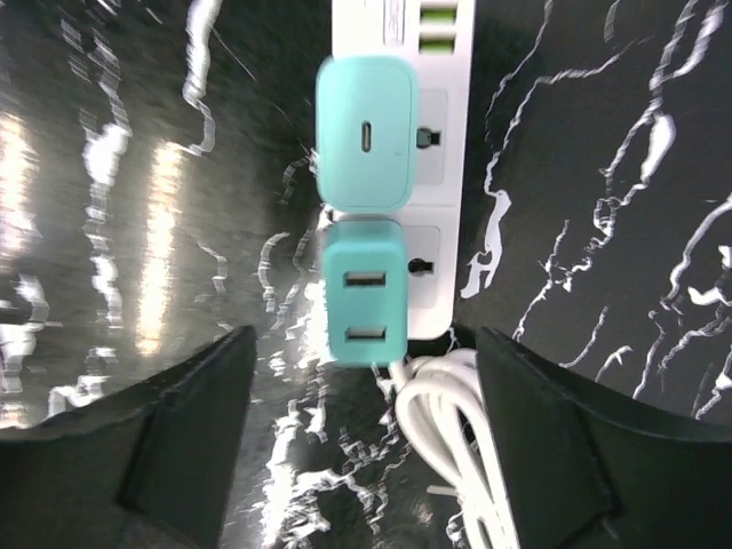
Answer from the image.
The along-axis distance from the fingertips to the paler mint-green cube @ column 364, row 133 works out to 2.9 cm.
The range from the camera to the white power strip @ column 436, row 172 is 16.6 cm.
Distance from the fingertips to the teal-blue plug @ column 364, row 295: 2.0 cm.
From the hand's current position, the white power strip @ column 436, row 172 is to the right.
